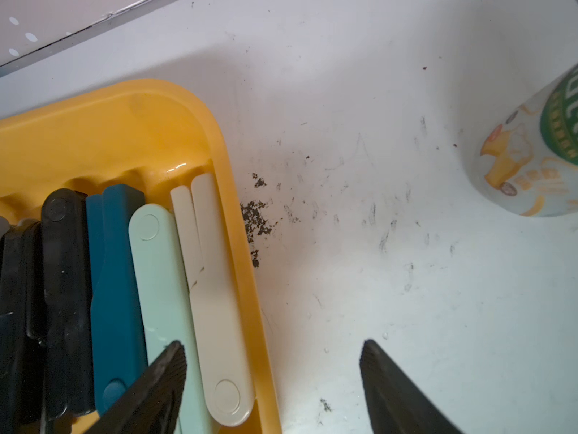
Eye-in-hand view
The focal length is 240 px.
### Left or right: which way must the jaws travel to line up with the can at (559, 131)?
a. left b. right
b. right

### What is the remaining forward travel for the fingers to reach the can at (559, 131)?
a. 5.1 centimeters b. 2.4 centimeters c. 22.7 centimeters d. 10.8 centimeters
a. 5.1 centimeters

